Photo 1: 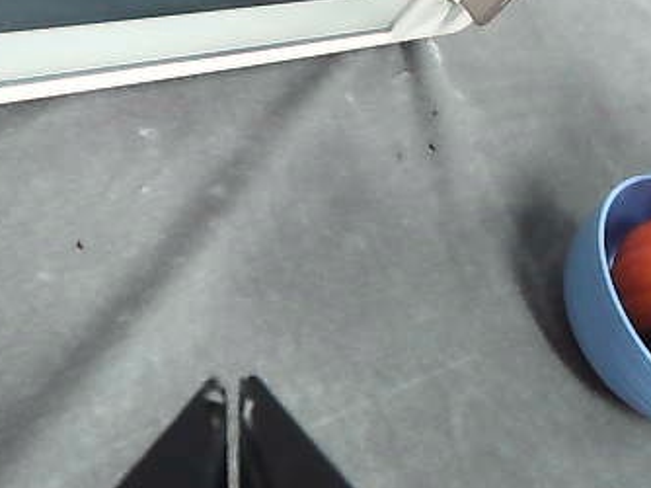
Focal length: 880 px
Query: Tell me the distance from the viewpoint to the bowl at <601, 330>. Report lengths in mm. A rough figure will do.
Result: about 439 mm
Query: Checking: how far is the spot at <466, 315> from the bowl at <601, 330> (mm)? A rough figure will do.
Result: about 62 mm
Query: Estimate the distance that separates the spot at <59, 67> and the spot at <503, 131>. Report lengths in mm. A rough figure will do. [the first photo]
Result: about 284 mm
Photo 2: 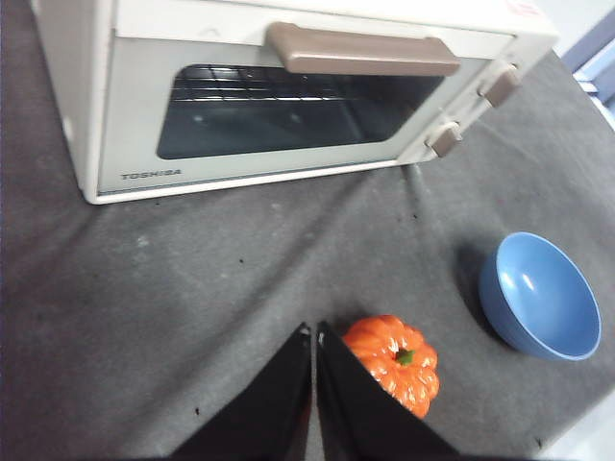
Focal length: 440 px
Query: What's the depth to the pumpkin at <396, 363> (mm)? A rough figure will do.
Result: about 338 mm
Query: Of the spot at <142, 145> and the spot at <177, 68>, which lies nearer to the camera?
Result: the spot at <177, 68>
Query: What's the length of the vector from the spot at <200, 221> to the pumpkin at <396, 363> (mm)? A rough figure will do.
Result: about 201 mm
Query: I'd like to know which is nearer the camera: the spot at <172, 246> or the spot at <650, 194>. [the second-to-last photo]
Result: the spot at <172, 246>
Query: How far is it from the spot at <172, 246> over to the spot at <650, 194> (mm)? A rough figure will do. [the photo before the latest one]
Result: about 264 mm
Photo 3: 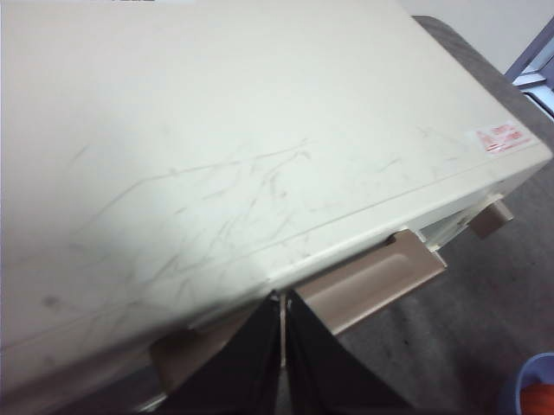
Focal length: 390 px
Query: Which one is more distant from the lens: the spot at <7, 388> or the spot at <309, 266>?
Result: the spot at <309, 266>
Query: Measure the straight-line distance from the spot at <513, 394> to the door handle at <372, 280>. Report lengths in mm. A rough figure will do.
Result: about 251 mm
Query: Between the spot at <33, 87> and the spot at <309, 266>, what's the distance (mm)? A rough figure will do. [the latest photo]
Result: about 140 mm
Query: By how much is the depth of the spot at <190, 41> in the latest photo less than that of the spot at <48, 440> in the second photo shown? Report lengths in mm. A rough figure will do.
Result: 44 mm
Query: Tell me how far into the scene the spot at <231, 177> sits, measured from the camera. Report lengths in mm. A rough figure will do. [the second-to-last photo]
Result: about 372 mm
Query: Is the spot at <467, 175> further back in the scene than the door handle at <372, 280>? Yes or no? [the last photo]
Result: yes
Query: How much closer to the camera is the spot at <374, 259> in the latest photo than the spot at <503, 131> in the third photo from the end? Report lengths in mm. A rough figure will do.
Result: 358 mm
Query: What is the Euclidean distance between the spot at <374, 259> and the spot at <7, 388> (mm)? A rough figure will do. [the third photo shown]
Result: about 142 mm
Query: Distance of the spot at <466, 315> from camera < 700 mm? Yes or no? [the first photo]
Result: yes
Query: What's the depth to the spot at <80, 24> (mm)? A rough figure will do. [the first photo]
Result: about 337 mm
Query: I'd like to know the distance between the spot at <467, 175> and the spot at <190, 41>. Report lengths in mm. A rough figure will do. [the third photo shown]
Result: about 171 mm
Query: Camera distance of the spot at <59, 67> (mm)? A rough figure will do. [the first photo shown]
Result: about 354 mm
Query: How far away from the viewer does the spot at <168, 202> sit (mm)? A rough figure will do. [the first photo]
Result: about 401 mm
